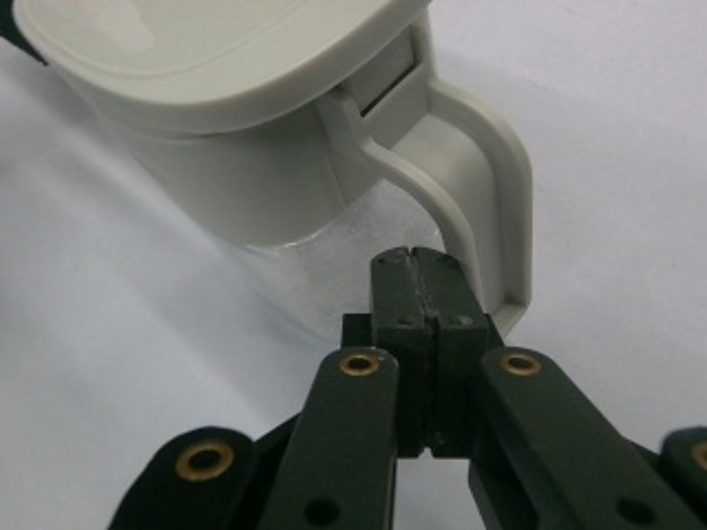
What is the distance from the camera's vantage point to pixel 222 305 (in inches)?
7.55

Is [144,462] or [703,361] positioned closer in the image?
[703,361]

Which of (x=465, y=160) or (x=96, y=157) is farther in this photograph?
(x=96, y=157)

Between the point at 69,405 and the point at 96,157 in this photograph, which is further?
the point at 96,157

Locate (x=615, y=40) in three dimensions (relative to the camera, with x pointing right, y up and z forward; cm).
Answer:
(11.9, 10.2, 21.2)

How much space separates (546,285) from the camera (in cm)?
16.2

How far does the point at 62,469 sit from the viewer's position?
17.3cm

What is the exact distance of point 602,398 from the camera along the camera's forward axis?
14.0 centimetres

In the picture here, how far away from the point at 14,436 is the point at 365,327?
6.73 inches

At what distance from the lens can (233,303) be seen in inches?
7.52

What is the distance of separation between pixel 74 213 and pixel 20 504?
0.132 metres

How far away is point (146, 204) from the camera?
23.2 cm

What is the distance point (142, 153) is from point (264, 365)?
3.48 inches

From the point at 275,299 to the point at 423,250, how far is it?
0.278ft

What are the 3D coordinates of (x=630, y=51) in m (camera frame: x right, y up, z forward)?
(0.123, 0.094, 0.206)

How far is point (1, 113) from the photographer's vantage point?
30.4cm

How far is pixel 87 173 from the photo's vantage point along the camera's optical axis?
255 mm
